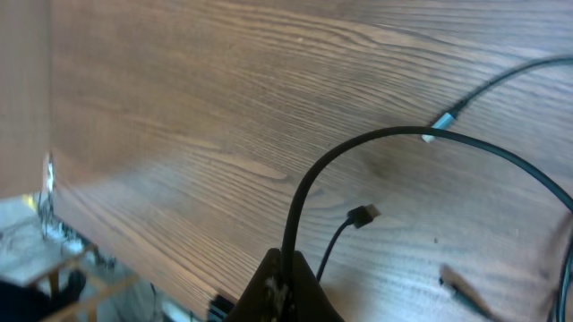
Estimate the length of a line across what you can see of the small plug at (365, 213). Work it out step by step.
Real size ≈ 2.7 cm
Opposite edges: (352, 220), (376, 208)
Size in the image = √((376 - 352)² + (220 - 208)²) = 27 px
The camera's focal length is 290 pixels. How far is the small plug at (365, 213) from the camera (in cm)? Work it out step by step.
Depth = focal length · real size / size in the image = 290 · 2.7 / 27 = 29.0 cm
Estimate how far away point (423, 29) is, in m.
0.240
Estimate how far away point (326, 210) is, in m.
0.308
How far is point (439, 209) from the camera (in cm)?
25.9
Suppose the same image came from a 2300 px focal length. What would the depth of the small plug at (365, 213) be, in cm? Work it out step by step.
Depth = focal length · real size / size in the image = 2300 · 2.7 / 27 = 230.0 cm
